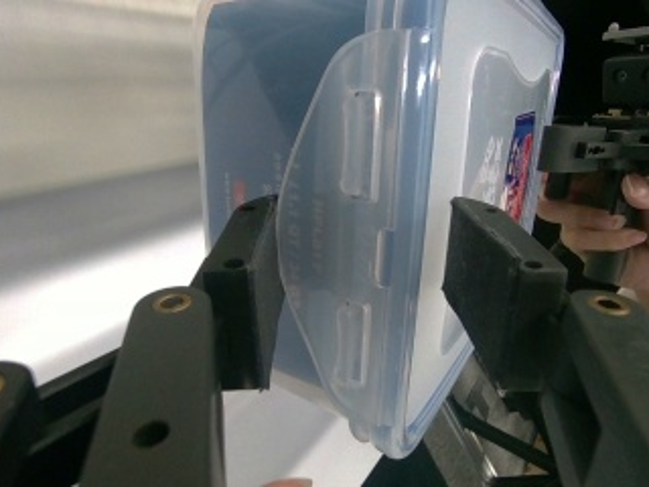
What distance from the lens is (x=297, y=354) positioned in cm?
14.0

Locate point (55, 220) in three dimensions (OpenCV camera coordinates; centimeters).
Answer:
(-15.3, -1.3, 25.3)

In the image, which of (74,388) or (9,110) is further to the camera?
(9,110)

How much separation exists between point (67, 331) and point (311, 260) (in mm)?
182

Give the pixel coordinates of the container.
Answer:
(435,153)

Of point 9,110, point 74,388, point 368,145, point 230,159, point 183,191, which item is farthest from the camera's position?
point 183,191

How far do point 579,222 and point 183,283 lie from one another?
0.261 m

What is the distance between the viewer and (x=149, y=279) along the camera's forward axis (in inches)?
10.94

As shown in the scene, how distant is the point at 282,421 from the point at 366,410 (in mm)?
198

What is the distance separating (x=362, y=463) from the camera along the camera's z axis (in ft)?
1.097

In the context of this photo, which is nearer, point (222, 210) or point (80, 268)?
point (222, 210)

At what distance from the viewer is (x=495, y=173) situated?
19.0 centimetres

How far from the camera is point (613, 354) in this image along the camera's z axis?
0.201 ft

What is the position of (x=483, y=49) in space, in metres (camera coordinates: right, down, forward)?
(0.053, -0.065, 0.145)

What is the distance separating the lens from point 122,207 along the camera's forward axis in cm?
28.5

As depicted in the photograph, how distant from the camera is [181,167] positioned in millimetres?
326

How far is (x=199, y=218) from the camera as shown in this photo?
1.061ft
